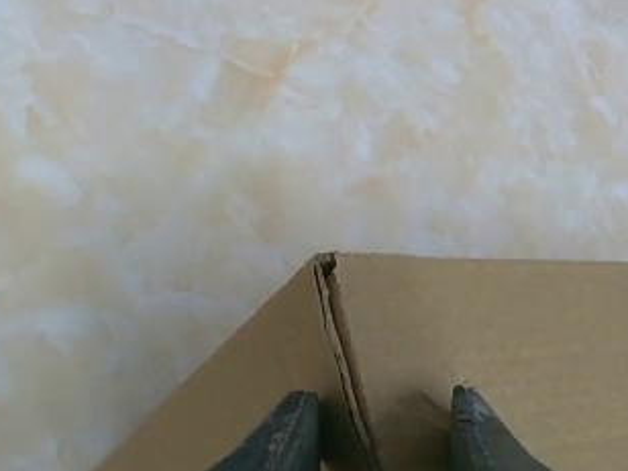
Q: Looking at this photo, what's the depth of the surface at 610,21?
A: 543 millimeters
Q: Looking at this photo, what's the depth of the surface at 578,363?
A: 171 millimeters
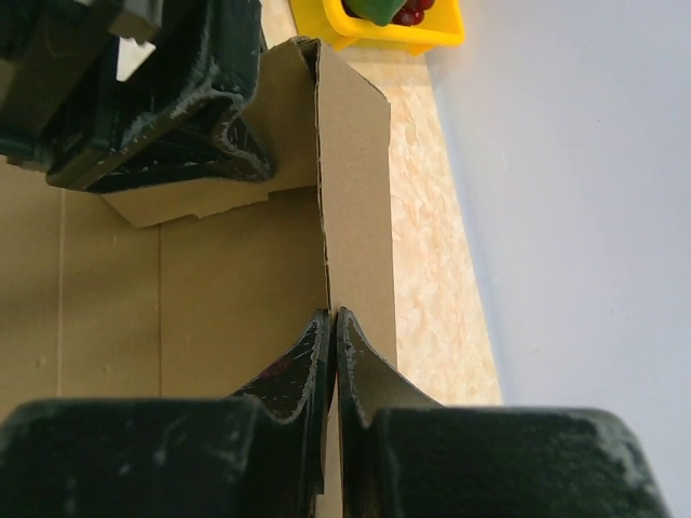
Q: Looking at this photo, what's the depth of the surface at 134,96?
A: 106 millimeters
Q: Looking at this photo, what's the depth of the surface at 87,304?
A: 256 millimeters
